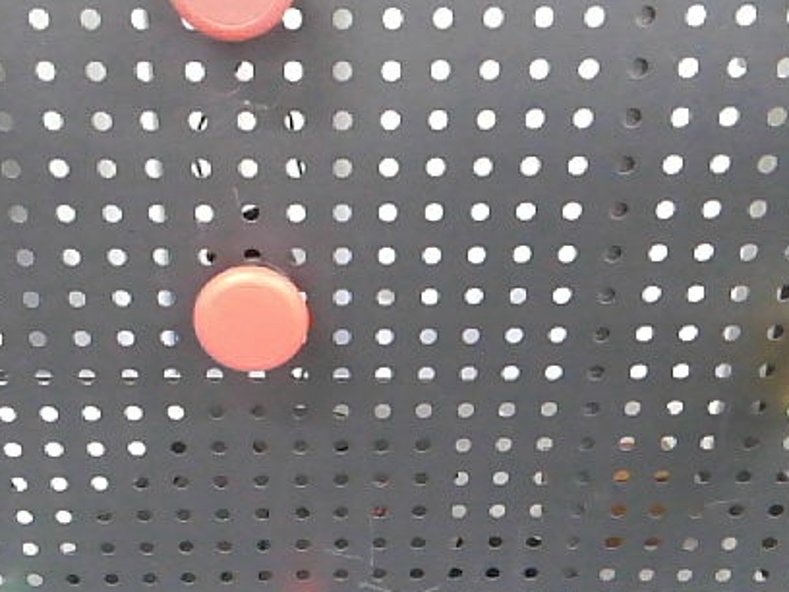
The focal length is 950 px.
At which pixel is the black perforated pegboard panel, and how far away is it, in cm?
(178, 368), 35.3 cm
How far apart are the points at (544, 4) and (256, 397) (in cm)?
16.9
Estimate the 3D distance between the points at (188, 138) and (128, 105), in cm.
2.2
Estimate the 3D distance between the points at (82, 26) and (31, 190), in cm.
5.7
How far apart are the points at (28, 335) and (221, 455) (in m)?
0.085
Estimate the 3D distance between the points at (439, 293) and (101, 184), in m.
0.123
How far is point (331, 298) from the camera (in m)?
0.341
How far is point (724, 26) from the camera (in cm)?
30.2
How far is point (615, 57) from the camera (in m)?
0.306
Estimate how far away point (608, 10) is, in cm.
30.0
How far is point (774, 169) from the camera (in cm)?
32.2
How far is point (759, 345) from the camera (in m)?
0.354
